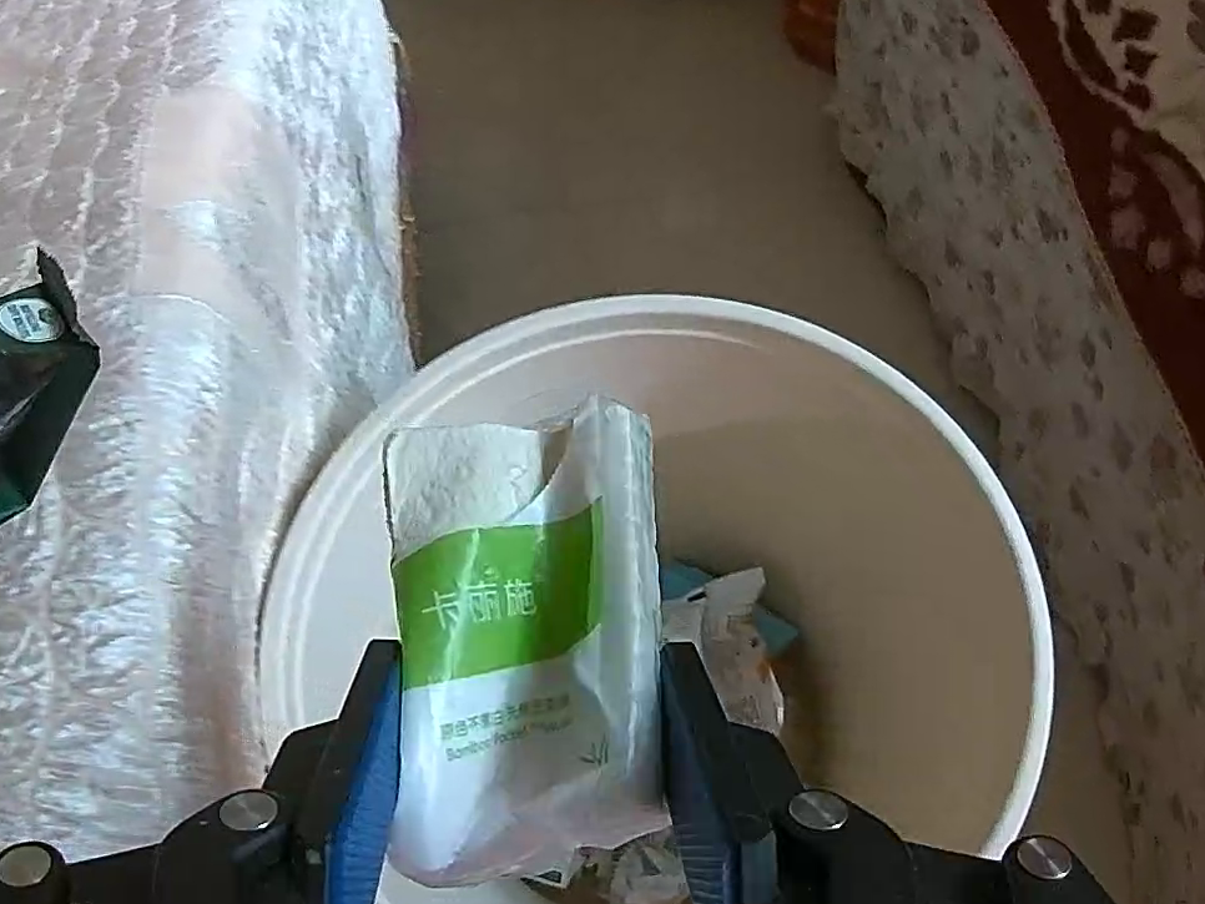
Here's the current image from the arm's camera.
Input: Which sits further from the lens, the white bucket at pixel 800,460 or the white pouch at pixel 523,534?
Output: the white bucket
Input: Does the white pouch at pixel 523,534 surpass 6 centimeters in width?
Output: no
Input: Q: distance between the white bucket at pixel 800,460 and the white pouch at pixel 523,534? Answer in centimeters. Roughly is fine.
Output: 23 centimeters
